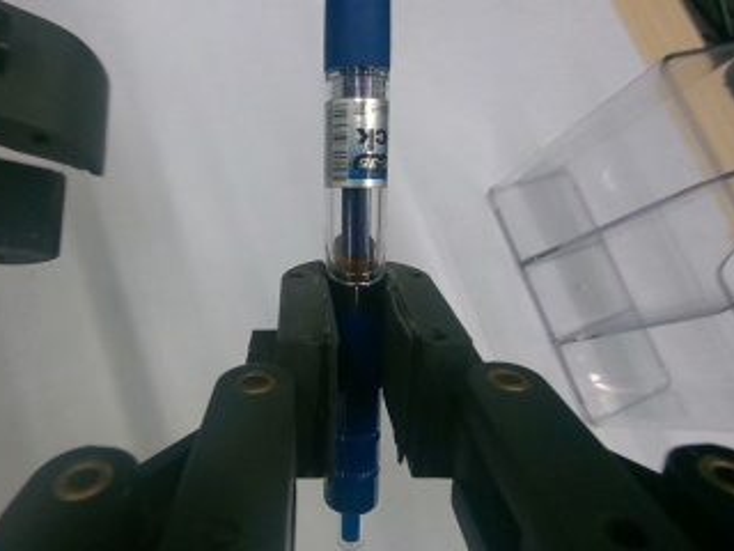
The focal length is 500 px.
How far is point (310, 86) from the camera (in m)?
0.249
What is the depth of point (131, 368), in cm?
19.5
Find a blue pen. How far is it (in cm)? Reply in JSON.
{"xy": [345, 28], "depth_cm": 8.7}
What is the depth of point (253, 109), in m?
0.238
